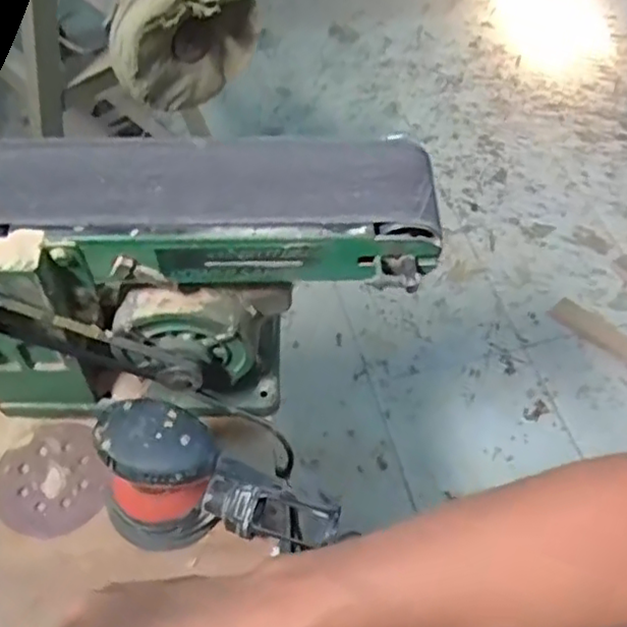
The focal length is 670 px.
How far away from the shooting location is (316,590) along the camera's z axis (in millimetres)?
333

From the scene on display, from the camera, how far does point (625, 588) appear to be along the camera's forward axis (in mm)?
336

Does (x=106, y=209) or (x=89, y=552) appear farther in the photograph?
(x=89, y=552)

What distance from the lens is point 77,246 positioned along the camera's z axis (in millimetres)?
534

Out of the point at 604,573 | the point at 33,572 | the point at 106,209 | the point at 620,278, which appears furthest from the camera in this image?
the point at 620,278

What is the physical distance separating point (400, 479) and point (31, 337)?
39.84 inches

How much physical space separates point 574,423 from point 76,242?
1.316 metres

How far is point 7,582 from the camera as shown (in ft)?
2.108

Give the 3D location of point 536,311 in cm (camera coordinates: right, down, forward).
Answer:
(56.7, -0.4, 168.8)

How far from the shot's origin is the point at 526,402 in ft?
5.085

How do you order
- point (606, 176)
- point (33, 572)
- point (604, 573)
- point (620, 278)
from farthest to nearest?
point (606, 176)
point (620, 278)
point (33, 572)
point (604, 573)

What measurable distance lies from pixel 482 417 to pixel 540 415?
0.137m

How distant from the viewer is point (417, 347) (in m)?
1.631

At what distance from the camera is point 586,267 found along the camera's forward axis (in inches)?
70.76

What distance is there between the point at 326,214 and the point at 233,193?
0.079 m

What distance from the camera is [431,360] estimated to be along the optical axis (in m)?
1.629

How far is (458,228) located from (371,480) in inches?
29.74

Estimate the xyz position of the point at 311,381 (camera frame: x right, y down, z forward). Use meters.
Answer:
(-0.003, 0.152, 1.509)

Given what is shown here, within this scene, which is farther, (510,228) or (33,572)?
(510,228)

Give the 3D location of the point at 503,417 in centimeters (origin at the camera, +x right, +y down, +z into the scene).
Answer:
(43.4, 23.8, 152.8)

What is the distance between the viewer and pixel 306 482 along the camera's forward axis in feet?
4.578

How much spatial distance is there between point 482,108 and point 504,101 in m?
0.077

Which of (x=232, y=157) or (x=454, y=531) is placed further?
(x=232, y=157)
